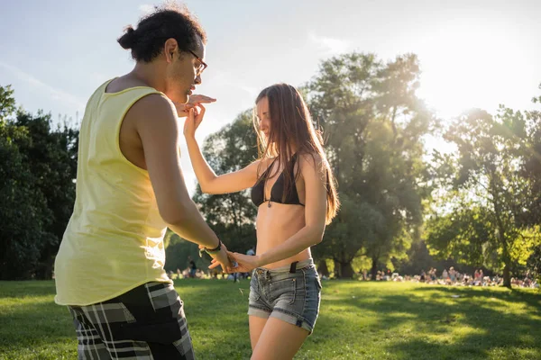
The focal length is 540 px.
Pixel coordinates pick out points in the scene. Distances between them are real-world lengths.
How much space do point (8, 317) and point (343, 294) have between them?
14542mm

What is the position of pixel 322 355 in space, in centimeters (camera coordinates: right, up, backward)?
(94, -320, -977)

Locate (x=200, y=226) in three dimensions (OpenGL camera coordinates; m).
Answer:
(-0.31, -0.21, -2.40)

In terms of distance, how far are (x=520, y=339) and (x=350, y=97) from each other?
39.5 m

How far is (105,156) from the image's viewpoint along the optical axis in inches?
93.2

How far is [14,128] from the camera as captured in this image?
33.0 meters

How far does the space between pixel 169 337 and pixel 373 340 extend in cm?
1016

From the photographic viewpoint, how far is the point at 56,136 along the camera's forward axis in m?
39.2

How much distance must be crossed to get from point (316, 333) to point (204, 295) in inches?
348

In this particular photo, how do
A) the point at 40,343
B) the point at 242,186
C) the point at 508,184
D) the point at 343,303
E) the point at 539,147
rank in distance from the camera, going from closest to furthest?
the point at 242,186, the point at 40,343, the point at 343,303, the point at 539,147, the point at 508,184

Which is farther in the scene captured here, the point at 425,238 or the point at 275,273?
the point at 425,238

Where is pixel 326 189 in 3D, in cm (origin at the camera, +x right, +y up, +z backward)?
(41, -7, -390)

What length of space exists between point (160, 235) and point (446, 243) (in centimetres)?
3543

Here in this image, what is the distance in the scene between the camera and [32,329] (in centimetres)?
1095

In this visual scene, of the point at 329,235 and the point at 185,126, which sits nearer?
the point at 185,126

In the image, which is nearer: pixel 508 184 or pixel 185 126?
pixel 185 126

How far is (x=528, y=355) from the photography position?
10.3 m

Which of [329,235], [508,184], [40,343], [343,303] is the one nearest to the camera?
[40,343]

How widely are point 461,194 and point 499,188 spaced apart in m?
3.23

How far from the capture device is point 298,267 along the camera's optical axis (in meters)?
3.86

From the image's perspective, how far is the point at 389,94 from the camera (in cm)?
4850

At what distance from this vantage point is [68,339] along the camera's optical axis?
999 cm

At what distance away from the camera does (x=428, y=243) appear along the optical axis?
36.6m
